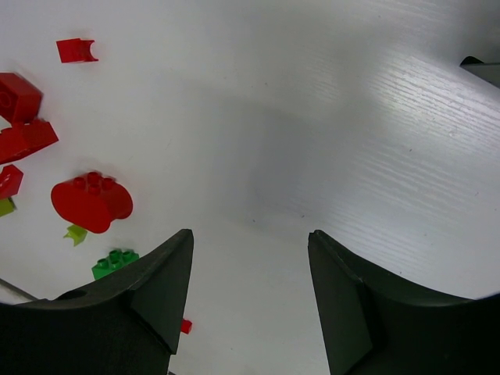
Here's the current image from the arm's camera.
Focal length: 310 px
Input: How far is the green brick at x=115, y=262 laterally from where the fingertips are, in cm? No need to be exact. Count left as positive.
Output: 13
Input: How far forward is the green brick at x=115, y=262, measured from the fingertips along where the gripper points, in cm? No need to be exact.
Output: 6
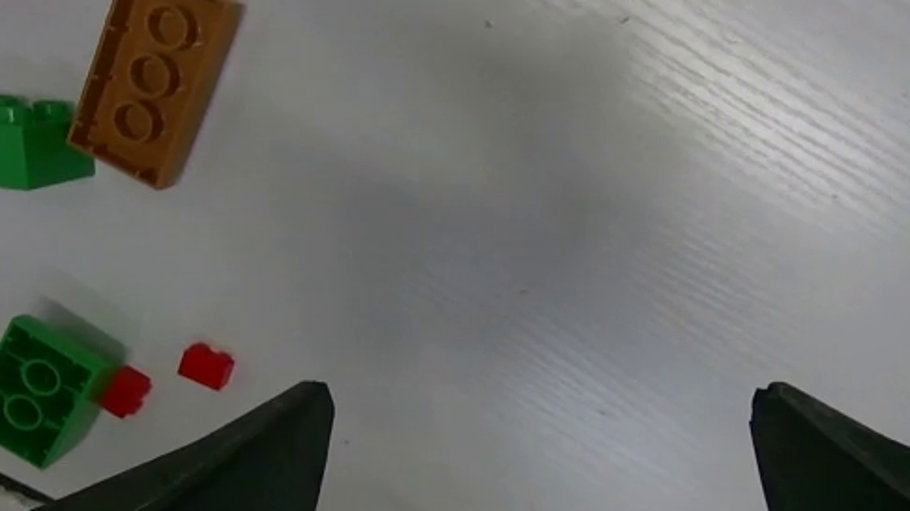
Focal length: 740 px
Input: How far is the green brick at x=34, y=386 laterally from where the fingertips are, in cm? No need to be exact. Count left as positive.
Output: 17
Input: How far forward is the green brick at x=34, y=386, measured from the fingertips along where the gripper points, in cm? No need to be exact.
Output: 6
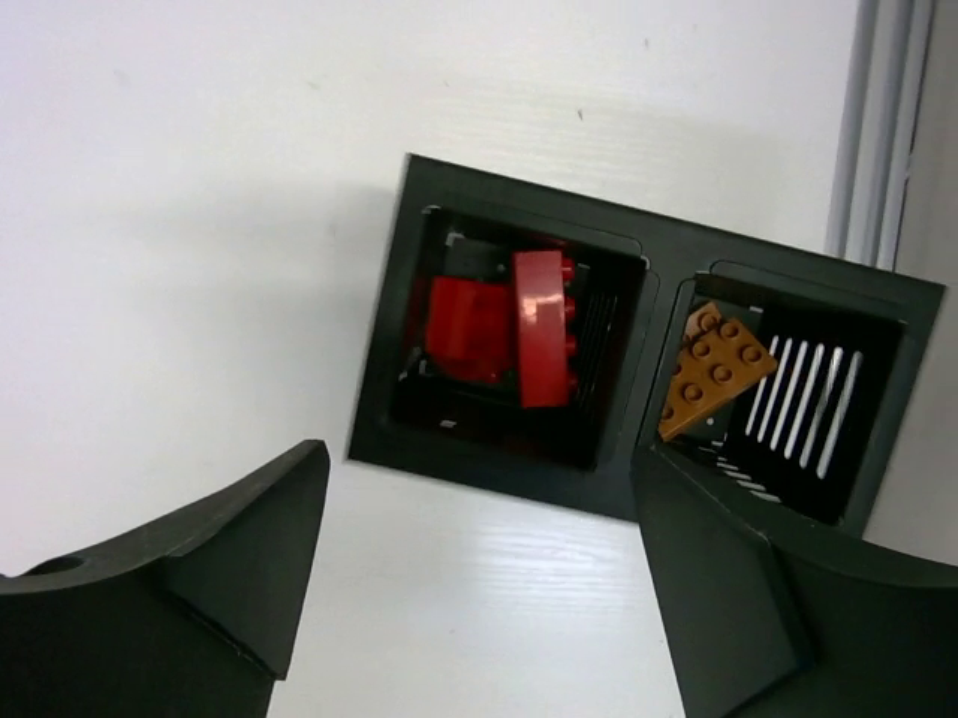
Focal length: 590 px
Input: How far is the orange wedge plate at x=716, y=367 laterally from where the fingertips are, in cm? No need to be exact. Positive means left.
Output: -11
Input: How far forward is the orange wedge plate at x=716, y=367, measured from the fingertips along where the gripper points, in cm? No need to be exact.
Output: 10
